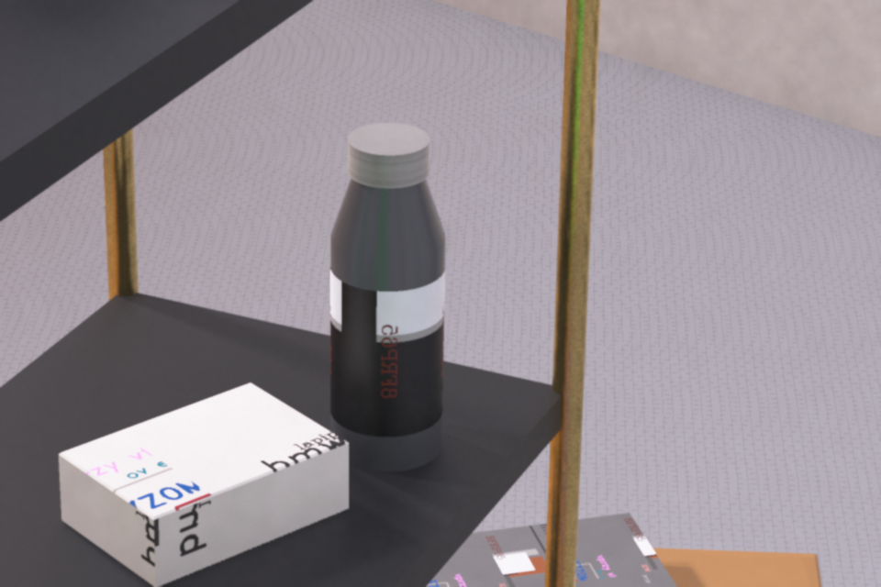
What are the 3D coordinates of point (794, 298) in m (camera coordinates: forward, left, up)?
(3.421, -0.421, -0.006)

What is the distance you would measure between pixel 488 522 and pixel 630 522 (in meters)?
1.434

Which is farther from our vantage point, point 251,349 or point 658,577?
point 658,577

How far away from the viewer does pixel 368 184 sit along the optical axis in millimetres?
1039

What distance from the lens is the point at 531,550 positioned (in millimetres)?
1490

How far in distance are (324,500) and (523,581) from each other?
1.416ft

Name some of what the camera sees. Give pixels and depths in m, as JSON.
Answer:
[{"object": "bottle", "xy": [387, 303], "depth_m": 1.051}]

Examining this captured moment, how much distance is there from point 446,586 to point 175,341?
33.0 centimetres

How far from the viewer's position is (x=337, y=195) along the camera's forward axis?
3.665 m

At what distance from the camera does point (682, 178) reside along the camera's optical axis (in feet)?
12.241

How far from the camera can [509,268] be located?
348.3 centimetres

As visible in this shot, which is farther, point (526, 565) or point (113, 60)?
point (526, 565)

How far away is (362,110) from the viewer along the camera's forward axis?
12.854 ft

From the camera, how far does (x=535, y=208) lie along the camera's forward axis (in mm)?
3639

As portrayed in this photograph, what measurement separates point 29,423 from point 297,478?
0.134m

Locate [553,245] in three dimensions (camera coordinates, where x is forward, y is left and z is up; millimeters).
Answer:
(3543, -140, 59)

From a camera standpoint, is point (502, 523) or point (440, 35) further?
point (440, 35)

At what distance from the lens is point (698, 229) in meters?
3.590
